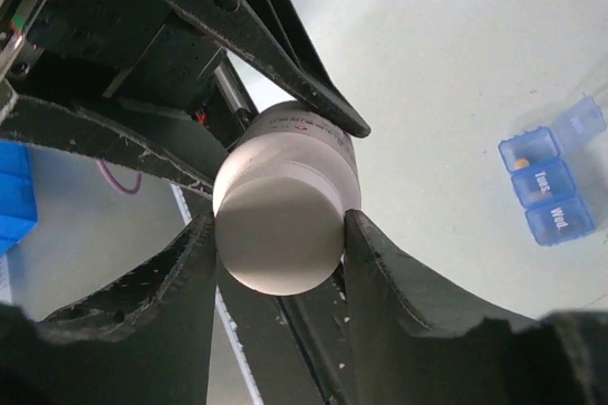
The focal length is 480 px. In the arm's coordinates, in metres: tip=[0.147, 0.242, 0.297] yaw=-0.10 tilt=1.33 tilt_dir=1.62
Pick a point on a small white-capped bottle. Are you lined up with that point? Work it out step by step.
Small white-capped bottle: at (286, 191)
Where the gripper would land if lowered straight down: (475, 305)
Offset right in the image ≈ 0.011 m (measured in the arm's xy plane; from this camera angle, the point appears left of the landing spot)
Offset up in the image ≈ 0.001 m
Image right, in the arm's axes = (cos(yaw), sin(yaw)) = (cos(-0.10), sin(-0.10)) = (0.995, -0.100)
Image up, in the arm's axes = (-sin(yaw), cos(yaw)) = (0.100, 0.995)
Move = offset right · image right + offset up · image up = 0.011 · (0.995, -0.100) + 0.001 · (0.100, 0.995) = (0.011, 0.000) m
New position = tip + move = (0.147, 0.242) + (0.011, 0.000) = (0.158, 0.242) m
Distance to move = √(0.011² + 0.000²) = 0.011 m
Lined up (within 0.02 m)? 0.011 < 0.02, so yes
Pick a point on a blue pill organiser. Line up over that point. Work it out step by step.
Blue pill organiser: at (532, 152)
Where the gripper would land if lowered straight down: (475, 305)
Offset right in the image ≈ 0.063 m
Offset up in the image ≈ 0.105 m
Image right, in the arm's axes = (cos(yaw), sin(yaw)) = (cos(-0.10), sin(-0.10)) = (0.995, -0.100)
Image up, in the arm's axes = (-sin(yaw), cos(yaw)) = (0.100, 0.995)
Move = offset right · image right + offset up · image up = 0.063 · (0.995, -0.100) + 0.105 · (0.100, 0.995) = (0.073, 0.098) m
New position = tip + move = (0.147, 0.242) + (0.073, 0.098) = (0.220, 0.340) m
Distance to move = √(0.073² + 0.098²) = 0.122 m
Already lined up (within 0.02 m)? 0.122 ≥ 0.02, so no
